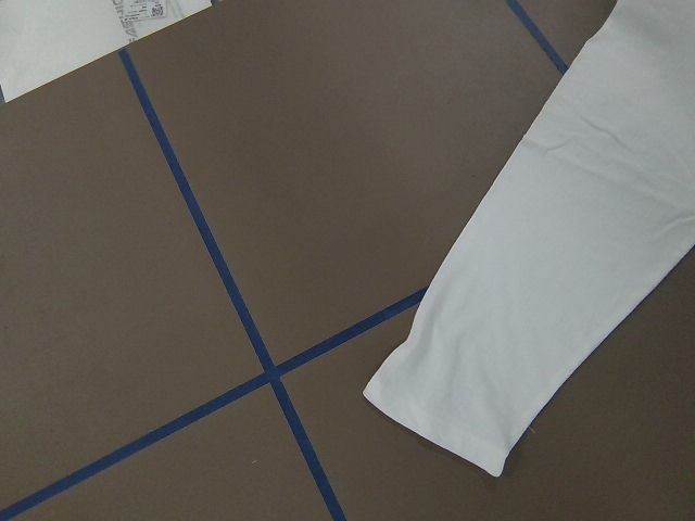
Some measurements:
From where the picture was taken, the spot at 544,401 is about 43.2 cm away.
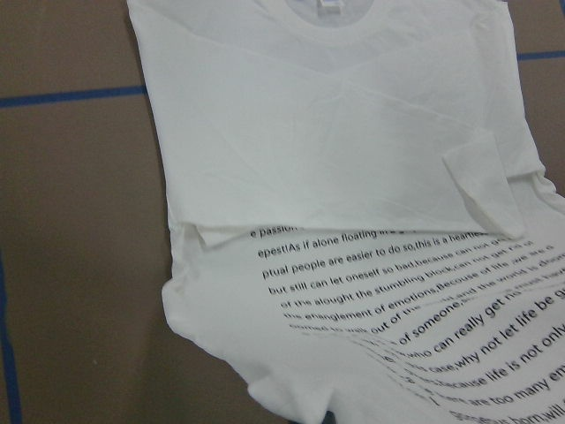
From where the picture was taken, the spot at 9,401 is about 37.6 cm away.
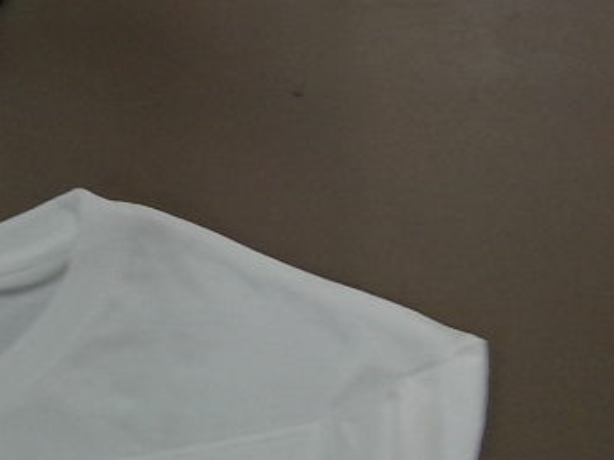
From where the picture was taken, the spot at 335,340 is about 39.8 cm away.
